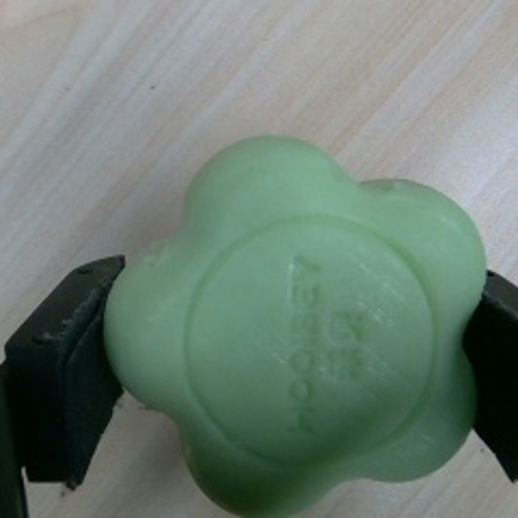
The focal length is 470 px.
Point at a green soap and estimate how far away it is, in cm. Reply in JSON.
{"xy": [290, 314], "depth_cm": 7.1}
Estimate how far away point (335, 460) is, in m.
0.076
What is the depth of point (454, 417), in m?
0.079
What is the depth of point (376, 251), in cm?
7.1
